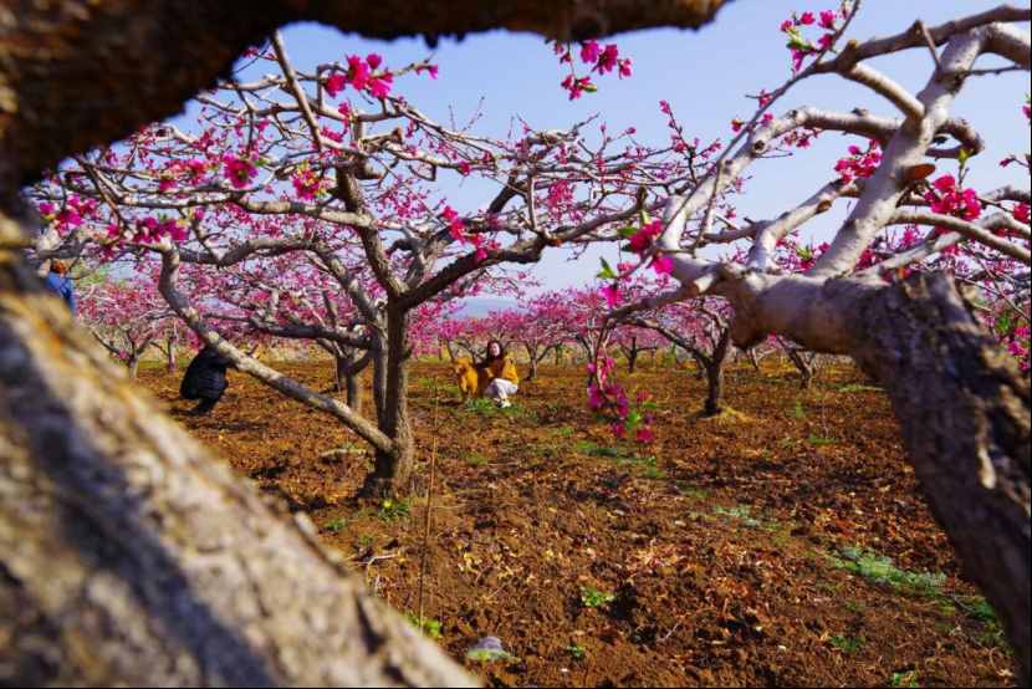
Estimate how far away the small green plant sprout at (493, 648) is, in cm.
298.8
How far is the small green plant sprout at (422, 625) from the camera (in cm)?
320.5
